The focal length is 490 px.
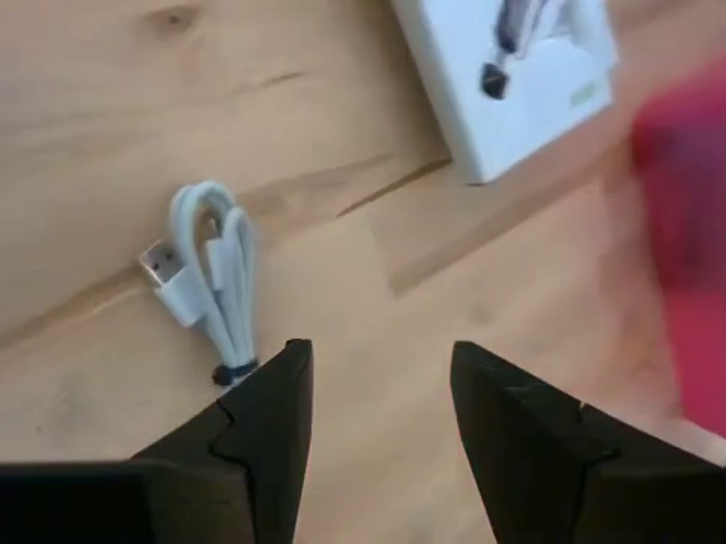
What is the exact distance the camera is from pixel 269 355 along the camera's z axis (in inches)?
7.58

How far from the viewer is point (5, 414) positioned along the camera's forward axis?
5.79 inches

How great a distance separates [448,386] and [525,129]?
12.4 cm

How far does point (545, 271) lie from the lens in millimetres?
274

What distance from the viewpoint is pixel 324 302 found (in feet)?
0.667

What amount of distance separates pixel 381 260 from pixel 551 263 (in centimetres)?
11.3

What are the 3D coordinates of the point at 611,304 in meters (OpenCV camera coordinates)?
(0.153, 0.020, 0.308)

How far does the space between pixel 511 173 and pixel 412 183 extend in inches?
2.53

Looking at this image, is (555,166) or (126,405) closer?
(126,405)

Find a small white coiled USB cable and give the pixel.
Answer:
(210, 283)

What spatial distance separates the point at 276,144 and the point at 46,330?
102mm

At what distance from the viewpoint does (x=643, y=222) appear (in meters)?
0.319

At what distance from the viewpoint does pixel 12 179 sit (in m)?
0.143

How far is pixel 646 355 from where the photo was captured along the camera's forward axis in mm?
333

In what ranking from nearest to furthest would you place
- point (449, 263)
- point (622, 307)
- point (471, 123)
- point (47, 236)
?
point (47, 236)
point (471, 123)
point (449, 263)
point (622, 307)

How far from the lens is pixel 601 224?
0.971 ft

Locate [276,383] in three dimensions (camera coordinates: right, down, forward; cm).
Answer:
(-1.5, 1.8, 8.0)

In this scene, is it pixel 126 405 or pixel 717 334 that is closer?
pixel 126 405
